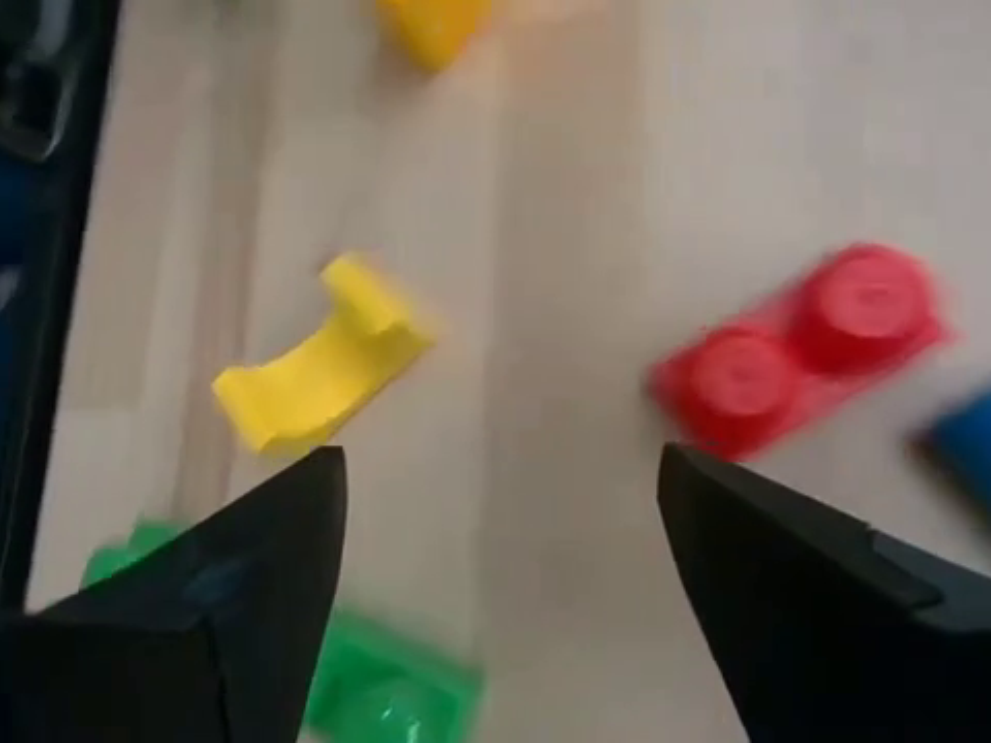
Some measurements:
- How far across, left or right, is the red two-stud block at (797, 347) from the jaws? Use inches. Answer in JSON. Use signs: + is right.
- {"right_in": 3}
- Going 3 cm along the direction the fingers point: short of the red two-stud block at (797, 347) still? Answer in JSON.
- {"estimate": true}
